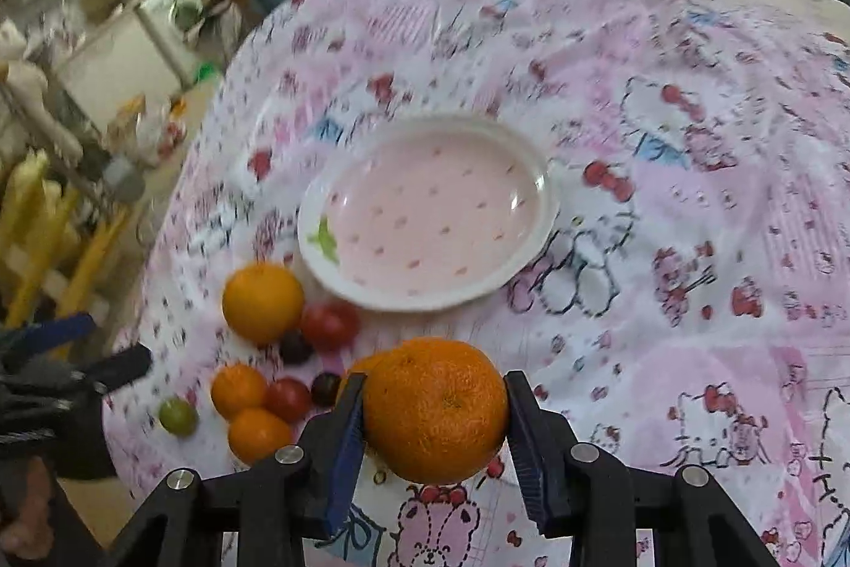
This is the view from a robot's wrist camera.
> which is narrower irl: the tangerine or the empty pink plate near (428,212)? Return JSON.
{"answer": "tangerine"}
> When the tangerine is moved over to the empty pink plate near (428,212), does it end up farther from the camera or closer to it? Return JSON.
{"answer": "farther"}
